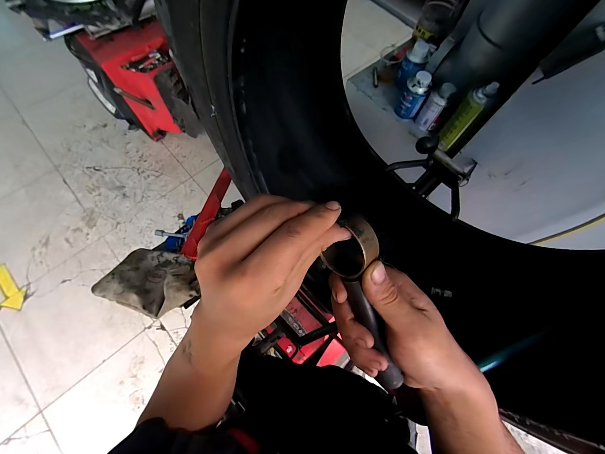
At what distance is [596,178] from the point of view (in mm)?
470

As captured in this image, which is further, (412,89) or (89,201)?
(89,201)

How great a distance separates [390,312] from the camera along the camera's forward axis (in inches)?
7.29

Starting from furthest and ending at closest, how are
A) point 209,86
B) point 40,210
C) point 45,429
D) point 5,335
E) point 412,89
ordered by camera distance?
1. point 40,210
2. point 5,335
3. point 45,429
4. point 412,89
5. point 209,86

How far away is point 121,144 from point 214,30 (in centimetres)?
192.9

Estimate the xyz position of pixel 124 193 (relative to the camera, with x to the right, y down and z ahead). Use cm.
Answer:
(-111.1, -20.9, 164.5)

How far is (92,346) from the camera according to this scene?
1357 mm

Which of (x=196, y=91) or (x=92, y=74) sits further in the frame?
(x=92, y=74)

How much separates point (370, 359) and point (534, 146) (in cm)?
56.5

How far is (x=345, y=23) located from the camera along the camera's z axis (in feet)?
5.47

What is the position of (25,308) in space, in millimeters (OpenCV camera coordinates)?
(-1455, 429, 1389)

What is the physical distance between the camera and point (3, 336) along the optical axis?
1326 mm

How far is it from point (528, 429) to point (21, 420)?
75.20 inches

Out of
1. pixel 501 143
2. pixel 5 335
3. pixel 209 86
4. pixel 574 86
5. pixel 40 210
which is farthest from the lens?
pixel 40 210

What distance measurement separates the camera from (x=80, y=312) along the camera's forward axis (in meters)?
1.40

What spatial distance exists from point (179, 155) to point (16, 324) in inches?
48.50

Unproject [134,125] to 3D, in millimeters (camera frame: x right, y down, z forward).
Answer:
(-1086, -656, 1702)

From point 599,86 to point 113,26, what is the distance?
65.37 inches

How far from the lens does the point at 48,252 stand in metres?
1.50

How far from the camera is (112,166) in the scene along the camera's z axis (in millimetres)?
1704

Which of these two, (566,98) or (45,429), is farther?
(45,429)

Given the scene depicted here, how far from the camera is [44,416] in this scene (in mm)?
1210

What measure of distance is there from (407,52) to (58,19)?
1.53 metres
